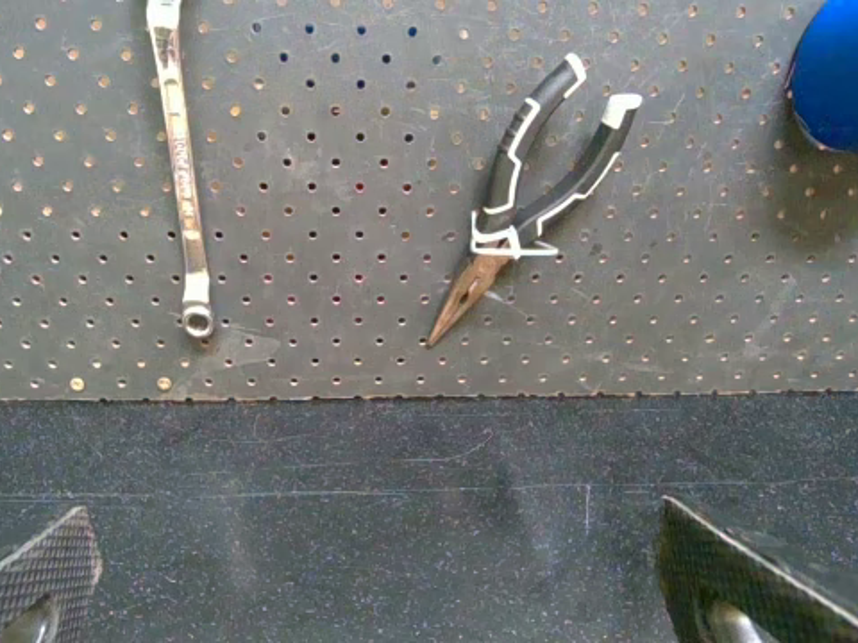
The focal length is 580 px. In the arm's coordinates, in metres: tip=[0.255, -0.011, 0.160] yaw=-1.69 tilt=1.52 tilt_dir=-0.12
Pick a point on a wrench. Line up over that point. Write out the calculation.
Wrench: pixel (179, 161)
Where the gripper would land: below the image
Offset right in the image ~ -0.110 m
Offset up in the image ~ 0.228 m
Image right, in the arm's axes = (cos(yaw), sin(yaw)) = (cos(-1.69), sin(-1.69)) = (-0.119, -0.993)
Image up, in the arm's axes = (-sin(yaw), cos(yaw)) = (0.993, -0.119)
Move = offset right * image right + offset up * image up = -0.110 * (-0.119, -0.993) + 0.228 * (0.993, -0.119) = (0.239, 0.082) m
Goal = tip + move = (0.255, -0.011) + (0.239, 0.082) = (0.494, 0.071) m
Distance to move = sqrt(0.239**2 + 0.082**2) = 0.253 m
Lined up already (within 0.02 m)? 0.253 >= 0.02, so no
